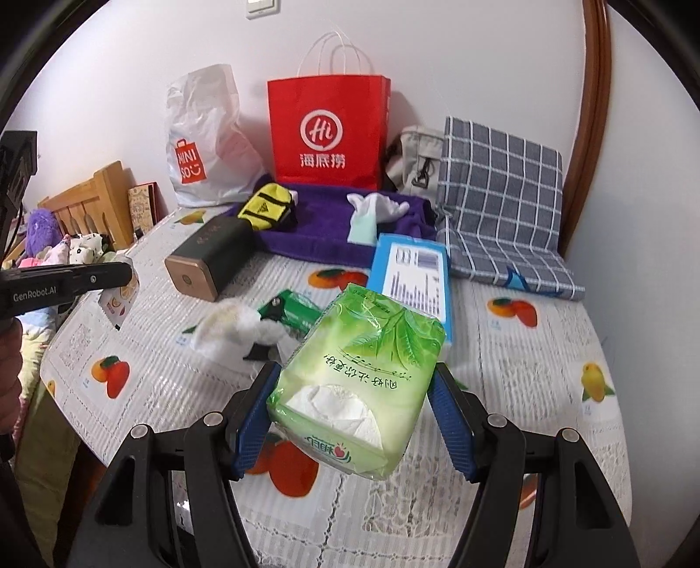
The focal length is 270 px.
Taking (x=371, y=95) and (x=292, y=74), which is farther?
(x=292, y=74)

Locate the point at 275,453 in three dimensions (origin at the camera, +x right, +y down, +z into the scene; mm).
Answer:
(-69, 134, 197)

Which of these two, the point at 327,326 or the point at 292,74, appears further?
the point at 292,74

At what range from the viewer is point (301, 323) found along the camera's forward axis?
30.1 centimetres

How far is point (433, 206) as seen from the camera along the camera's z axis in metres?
0.489

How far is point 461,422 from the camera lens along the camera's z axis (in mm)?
73

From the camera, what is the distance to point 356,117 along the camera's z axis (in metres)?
0.422

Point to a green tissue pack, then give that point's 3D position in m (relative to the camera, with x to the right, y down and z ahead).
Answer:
[363, 376], at (0.003, 0.031, 0.101)

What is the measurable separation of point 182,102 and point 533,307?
716mm

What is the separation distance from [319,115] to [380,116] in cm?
11.7

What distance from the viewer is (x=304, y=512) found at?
160mm

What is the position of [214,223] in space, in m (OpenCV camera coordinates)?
(-0.212, -0.111, 0.355)

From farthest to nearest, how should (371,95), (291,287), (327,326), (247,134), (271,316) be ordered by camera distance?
(247,134)
(371,95)
(291,287)
(271,316)
(327,326)

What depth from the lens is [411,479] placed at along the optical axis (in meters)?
0.183

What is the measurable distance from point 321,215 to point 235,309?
258 millimetres

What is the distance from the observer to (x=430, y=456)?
0.198 metres

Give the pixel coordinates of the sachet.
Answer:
(118, 306)

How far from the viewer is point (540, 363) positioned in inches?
10.50

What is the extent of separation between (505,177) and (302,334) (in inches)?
16.86
